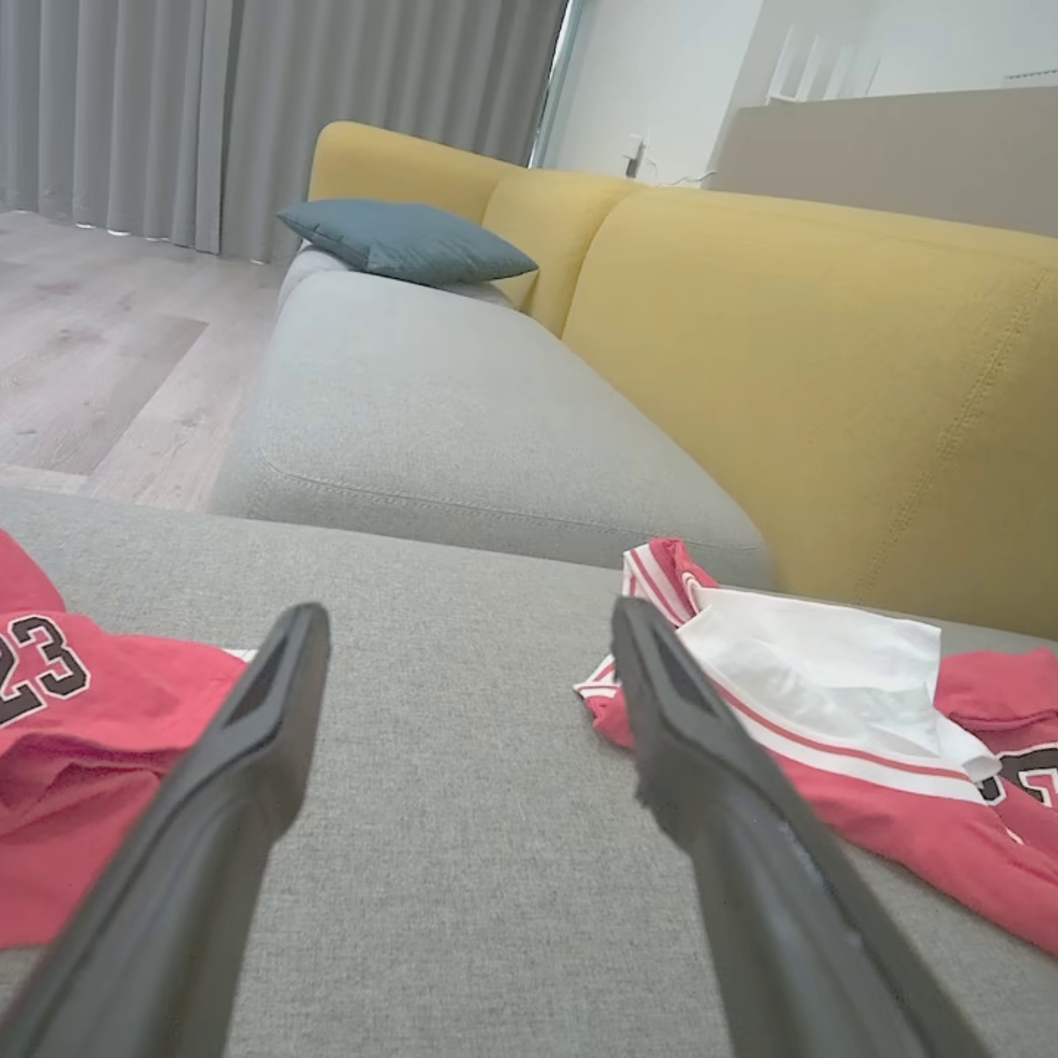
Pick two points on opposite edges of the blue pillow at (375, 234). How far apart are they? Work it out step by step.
True size ≈ 65.5 cm
Endpoints: (278, 215), (537, 267)
Size in the image = √((537 - 278)² + (267 - 215)²) = 264 px
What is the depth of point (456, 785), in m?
0.28
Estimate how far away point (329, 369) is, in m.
0.82
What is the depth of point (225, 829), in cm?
7.2
